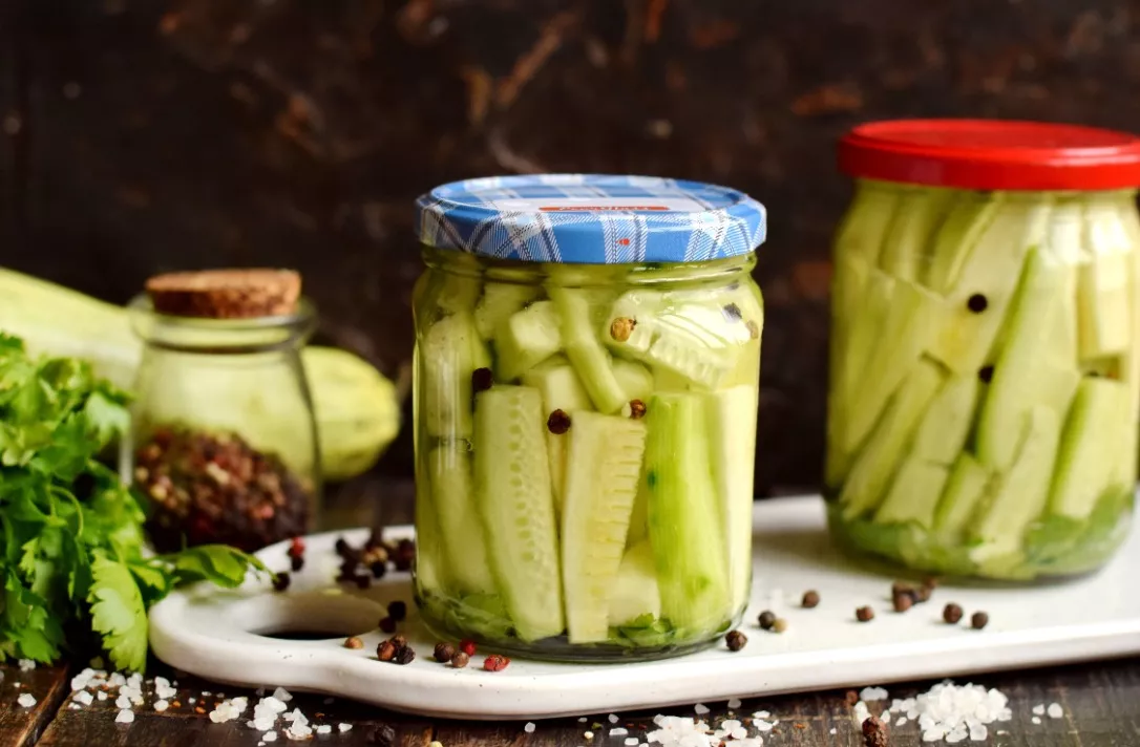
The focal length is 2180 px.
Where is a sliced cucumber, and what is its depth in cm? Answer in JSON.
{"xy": [519, 507], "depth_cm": 52.7}
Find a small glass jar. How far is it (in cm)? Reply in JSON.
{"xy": [585, 414], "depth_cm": 52.2}
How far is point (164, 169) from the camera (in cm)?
70.6
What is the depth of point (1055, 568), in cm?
59.7
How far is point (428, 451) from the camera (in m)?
0.545
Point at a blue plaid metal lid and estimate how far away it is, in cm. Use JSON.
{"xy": [591, 218], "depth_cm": 50.9}
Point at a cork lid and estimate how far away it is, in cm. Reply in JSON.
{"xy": [226, 293], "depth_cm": 62.2}
